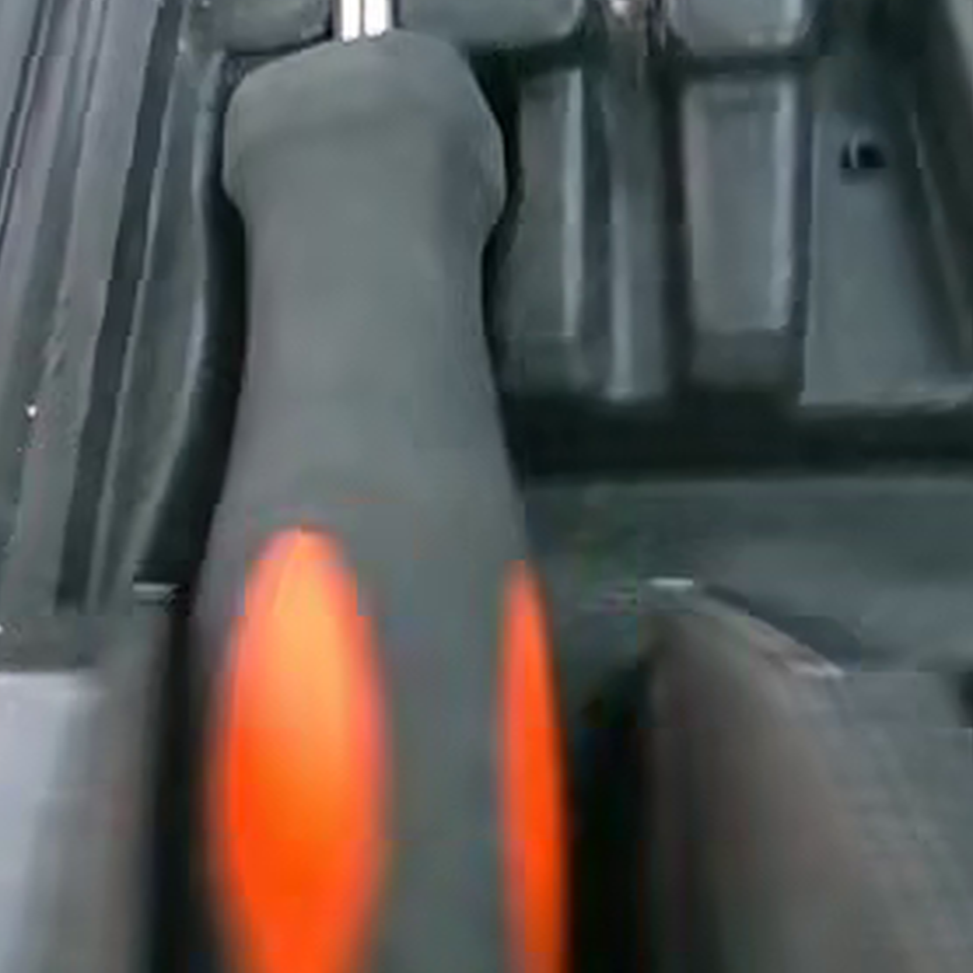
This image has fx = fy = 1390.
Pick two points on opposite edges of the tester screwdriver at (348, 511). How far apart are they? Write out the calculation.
Real span ≈ 1.9 cm
Opposite edges: (218, 511), (519, 511)
Span in the image = 519 - 218 = 301 px
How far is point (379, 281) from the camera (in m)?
0.11
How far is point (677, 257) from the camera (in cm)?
11.3
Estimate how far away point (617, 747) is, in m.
0.09
